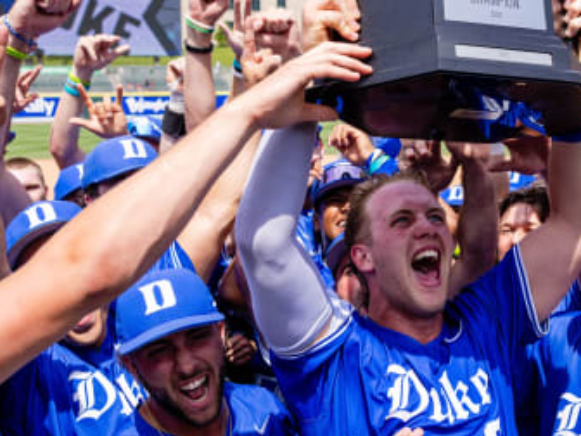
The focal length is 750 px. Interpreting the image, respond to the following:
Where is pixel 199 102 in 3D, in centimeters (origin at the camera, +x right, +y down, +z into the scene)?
(-46, -60, 404)

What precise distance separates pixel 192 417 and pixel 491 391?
97cm

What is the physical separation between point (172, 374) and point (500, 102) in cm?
135

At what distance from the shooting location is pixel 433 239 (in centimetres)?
248

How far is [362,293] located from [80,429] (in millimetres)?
1085

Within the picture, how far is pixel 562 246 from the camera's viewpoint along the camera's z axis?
260 cm

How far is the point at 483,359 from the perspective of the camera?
2450 mm

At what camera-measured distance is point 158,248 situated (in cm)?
168

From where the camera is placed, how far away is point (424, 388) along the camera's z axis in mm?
2313

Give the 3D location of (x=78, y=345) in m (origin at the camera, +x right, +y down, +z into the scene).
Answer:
(-0.81, 0.49, 3.02)

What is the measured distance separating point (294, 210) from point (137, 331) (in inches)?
27.0

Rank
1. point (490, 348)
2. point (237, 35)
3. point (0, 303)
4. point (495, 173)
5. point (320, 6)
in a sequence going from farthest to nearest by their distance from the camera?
1. point (237, 35)
2. point (495, 173)
3. point (490, 348)
4. point (320, 6)
5. point (0, 303)

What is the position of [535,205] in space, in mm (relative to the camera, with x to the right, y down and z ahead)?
(1444, -78, 4295)

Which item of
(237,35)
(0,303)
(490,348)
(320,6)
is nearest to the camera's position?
(0,303)

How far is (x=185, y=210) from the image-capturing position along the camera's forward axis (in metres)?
1.72

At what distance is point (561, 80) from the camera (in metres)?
1.88

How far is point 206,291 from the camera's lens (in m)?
2.66

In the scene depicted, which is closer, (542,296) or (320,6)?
(320,6)

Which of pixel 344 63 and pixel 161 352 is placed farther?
pixel 161 352

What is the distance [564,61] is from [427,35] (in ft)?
1.29

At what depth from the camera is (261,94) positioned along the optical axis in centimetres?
189

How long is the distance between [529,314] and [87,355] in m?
1.70

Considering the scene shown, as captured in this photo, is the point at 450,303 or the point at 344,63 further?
the point at 450,303
